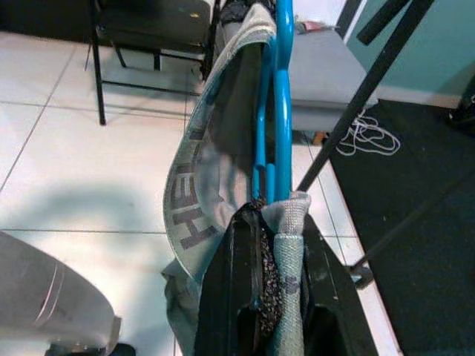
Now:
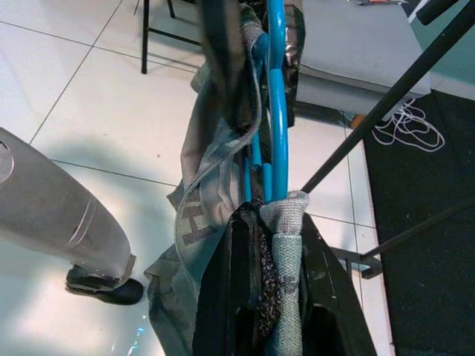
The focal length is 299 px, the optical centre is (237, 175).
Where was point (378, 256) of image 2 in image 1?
[366, 264]
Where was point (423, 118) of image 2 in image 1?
[376, 125]
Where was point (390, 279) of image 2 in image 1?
[383, 284]
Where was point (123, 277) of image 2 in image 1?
[110, 344]
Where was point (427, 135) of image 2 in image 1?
[383, 140]
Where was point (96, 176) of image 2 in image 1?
[66, 238]
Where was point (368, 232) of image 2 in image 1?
[351, 242]
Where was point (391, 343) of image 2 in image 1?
[399, 351]
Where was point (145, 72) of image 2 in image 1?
[103, 123]
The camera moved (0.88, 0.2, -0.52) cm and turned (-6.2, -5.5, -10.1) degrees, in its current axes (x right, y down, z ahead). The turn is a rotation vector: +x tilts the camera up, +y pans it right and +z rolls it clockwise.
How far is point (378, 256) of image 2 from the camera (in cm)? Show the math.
Match in image 1: (366, 264)
Lens distortion: small
Corrected for the turn = (366, 264) rotated by (6.2, 5.5, 10.1) degrees = (381, 257)
Disparity in x = 381 - 378 = 3 px, too small to triangulate
Estimated depth ≈ 97.3 cm
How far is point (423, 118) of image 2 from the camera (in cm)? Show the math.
Match in image 1: (376, 125)
Lens distortion: small
Corrected for the turn = (376, 125) rotated by (6.2, 5.5, 10.1) degrees = (426, 118)
Disparity in x = 426 - 423 = 3 px, too small to triangulate
Estimated depth ≈ 132.5 cm
